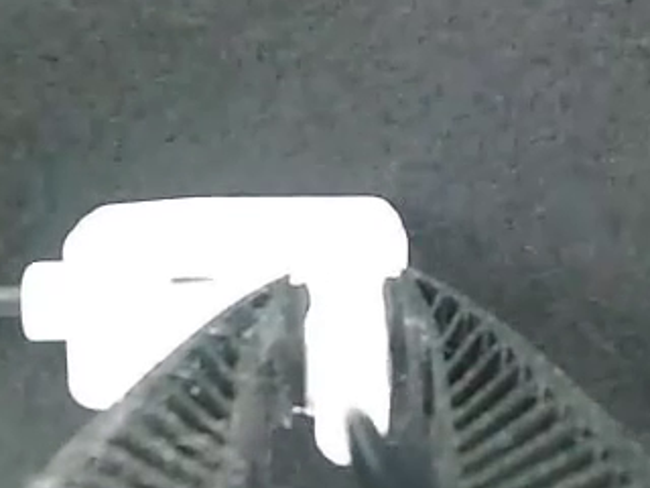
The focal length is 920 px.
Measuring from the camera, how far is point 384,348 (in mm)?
126

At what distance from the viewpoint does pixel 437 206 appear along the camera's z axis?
15.6 cm

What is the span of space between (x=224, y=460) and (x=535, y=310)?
79 mm

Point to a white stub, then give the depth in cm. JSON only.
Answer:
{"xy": [346, 381], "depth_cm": 12.5}

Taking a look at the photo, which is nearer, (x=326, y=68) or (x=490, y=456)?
(x=490, y=456)

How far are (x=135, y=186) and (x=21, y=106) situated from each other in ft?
0.07

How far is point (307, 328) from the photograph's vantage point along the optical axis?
0.12 meters

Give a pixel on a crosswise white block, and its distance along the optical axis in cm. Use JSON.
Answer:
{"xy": [212, 257], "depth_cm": 13.6}

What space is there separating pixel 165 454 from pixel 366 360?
37 mm

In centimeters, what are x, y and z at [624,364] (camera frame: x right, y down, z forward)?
(5.3, 2.2, 16.1)

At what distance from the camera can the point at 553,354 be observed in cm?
16.1

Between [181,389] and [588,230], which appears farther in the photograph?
[588,230]

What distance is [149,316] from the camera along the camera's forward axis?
0.14 metres

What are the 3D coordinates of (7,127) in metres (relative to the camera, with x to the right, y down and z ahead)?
(-0.050, -0.019, 0.151)

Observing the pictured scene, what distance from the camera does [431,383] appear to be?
110 mm

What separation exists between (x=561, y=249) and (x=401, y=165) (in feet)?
0.10

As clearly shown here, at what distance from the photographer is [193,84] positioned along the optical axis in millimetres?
151

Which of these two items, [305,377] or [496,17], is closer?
[305,377]

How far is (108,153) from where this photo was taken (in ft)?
0.50
